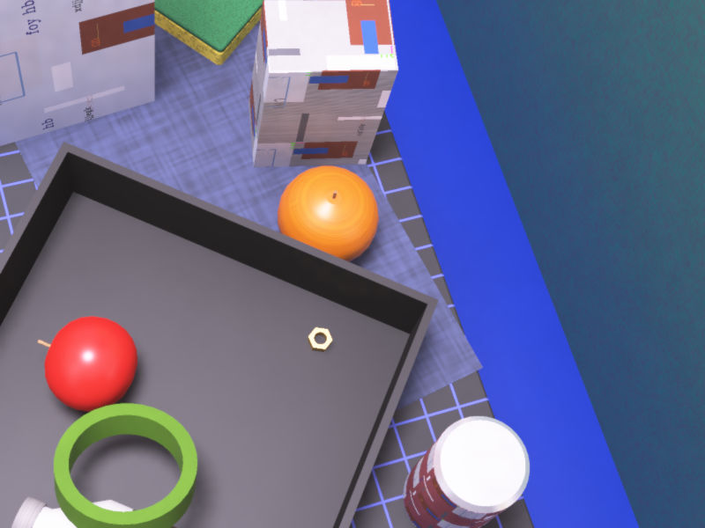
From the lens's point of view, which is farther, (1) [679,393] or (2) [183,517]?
(1) [679,393]

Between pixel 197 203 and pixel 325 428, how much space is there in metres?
0.195

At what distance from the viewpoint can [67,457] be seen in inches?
34.02

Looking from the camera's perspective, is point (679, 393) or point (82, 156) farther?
point (679, 393)

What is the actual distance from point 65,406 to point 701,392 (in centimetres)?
72.6

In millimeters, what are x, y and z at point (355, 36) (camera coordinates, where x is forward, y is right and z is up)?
(925, 2, 163)

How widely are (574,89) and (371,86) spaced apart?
61.9 cm

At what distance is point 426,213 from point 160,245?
77.7cm

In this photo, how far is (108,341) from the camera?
91.0 cm

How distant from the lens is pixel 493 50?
1.707 metres

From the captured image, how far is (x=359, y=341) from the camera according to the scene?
1005 mm

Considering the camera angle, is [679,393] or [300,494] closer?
[300,494]

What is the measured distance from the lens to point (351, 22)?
929 mm

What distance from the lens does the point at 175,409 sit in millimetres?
965

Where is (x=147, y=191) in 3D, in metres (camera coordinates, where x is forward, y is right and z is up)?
(0.959, -0.152, 0.054)

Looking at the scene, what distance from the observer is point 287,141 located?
1.010 meters

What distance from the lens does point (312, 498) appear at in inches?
37.62
